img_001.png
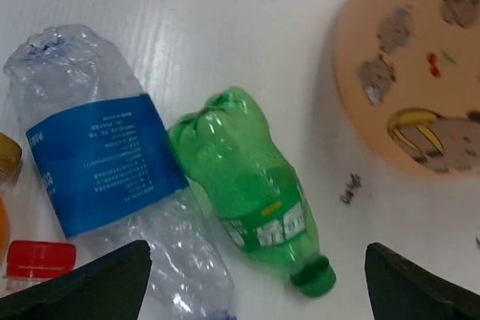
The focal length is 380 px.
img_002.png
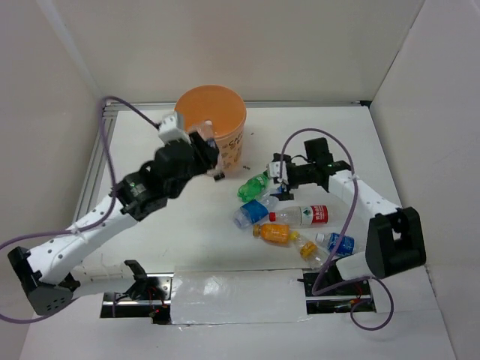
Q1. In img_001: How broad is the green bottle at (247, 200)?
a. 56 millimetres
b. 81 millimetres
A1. a.

